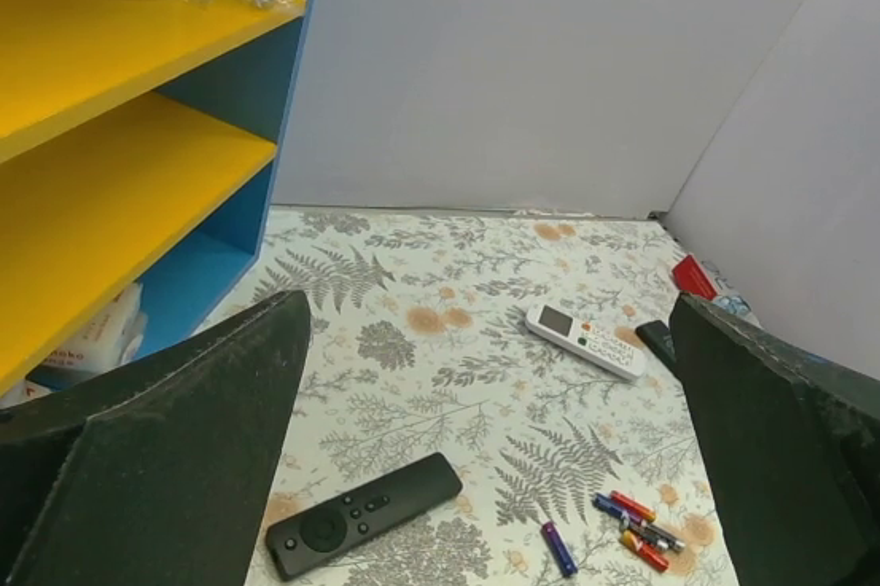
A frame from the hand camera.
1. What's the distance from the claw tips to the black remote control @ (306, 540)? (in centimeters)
about 35.5 centimeters
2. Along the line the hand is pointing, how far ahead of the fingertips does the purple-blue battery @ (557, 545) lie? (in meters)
about 0.042 meters
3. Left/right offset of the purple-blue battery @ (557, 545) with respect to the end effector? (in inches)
right: 1.9 inches
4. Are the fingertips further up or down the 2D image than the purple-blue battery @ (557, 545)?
up
